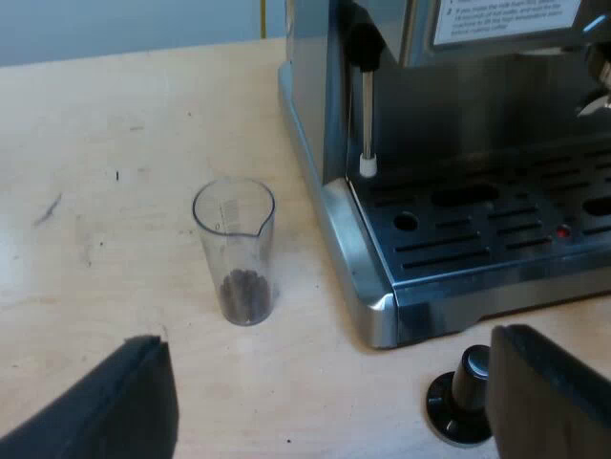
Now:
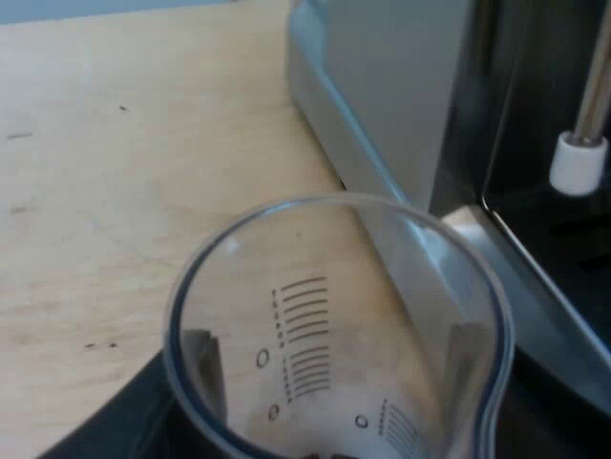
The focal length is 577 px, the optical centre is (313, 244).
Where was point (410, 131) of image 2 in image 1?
[317, 145]
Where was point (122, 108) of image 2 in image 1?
[189, 114]
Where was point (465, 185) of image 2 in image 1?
[337, 170]
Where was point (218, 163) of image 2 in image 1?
[239, 148]
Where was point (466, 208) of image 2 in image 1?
[338, 179]
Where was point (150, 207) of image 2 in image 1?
[205, 171]
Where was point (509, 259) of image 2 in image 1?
[350, 200]
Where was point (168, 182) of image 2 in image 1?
[214, 158]
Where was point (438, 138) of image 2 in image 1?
[323, 151]
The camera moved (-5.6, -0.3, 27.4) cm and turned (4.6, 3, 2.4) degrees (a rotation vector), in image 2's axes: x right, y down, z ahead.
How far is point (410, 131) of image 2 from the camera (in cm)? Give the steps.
Match in image 1: (317, 145)
Lens distortion: small
Corrected for the turn = (317, 145) rotated by (-4.6, -3, -2.4) degrees = (284, 193)
Shift in x = 284 − 410 = -126 px
Pixels from centre = 284 − 313 = -29 px
Depth = (focal length × move right − pixels from centre × move ahead) / shift = (577 × (-5.6) − (-29) × 27.4) / (-126) = (-3231.2 − (-794.6)) / (-126) = -2436.6 / (-126) = 19.3 cm
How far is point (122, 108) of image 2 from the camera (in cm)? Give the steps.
Match in image 1: (189, 114)
Lens distortion: small
Corrected for the turn = (189, 114) rotated by (-4.6, -3, -2.4) degrees = (155, 166)
Shift in y = 166 − 108 = 58 px
Pixels from centre = 166 − 244 = -78 px
Depth = (focal length × move down − pixels from centre × move ahead) / shift = (577 × (-0.3) − (-78) × 27.4) / 58 = (-173.1 − (-2137.2)) / 58 = 1964.1 / 58 = 33.9 cm
